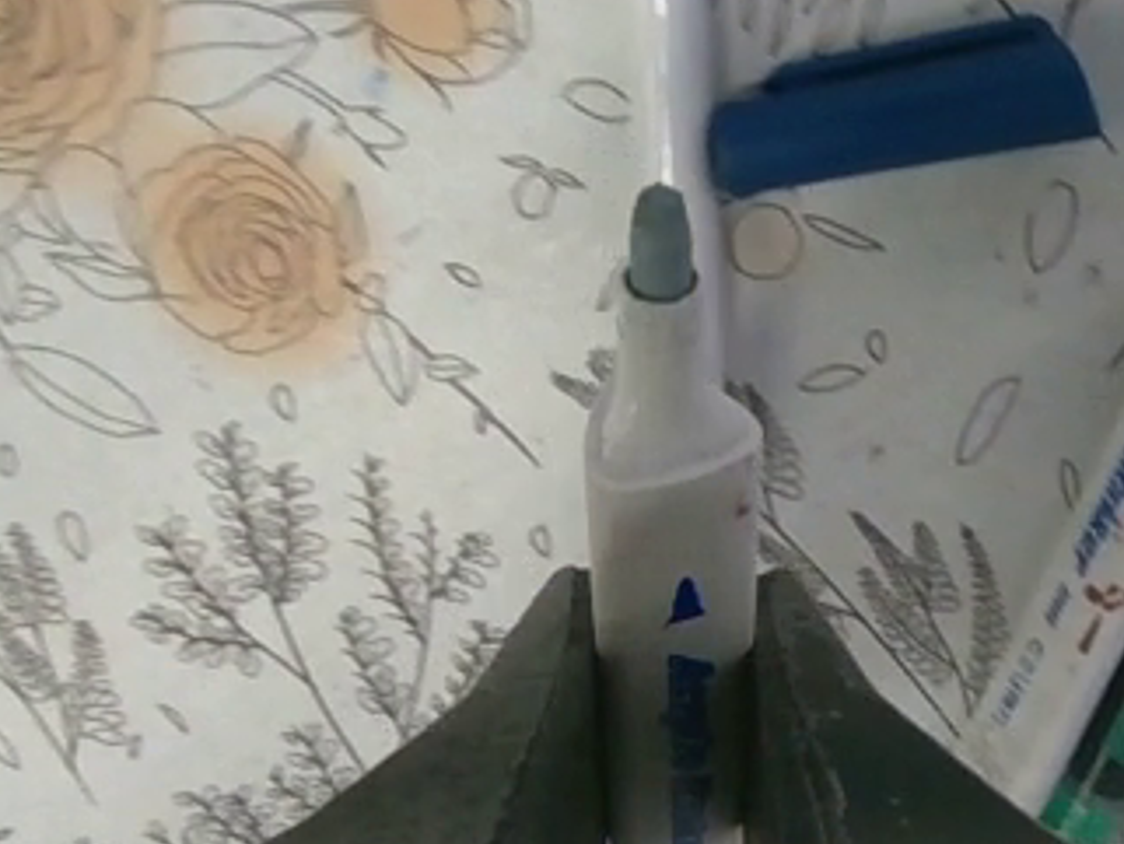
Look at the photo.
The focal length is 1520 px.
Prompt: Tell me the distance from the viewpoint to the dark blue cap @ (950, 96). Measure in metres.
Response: Roughly 0.166 metres.

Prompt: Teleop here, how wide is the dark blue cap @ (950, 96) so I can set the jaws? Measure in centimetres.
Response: Roughly 1.4 centimetres.

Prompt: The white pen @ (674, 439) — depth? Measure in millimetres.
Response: Roughly 117 millimetres.

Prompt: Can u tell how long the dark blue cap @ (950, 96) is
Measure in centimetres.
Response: Roughly 4.1 centimetres.

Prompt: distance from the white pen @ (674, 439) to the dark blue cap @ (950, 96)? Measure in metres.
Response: Roughly 0.068 metres.

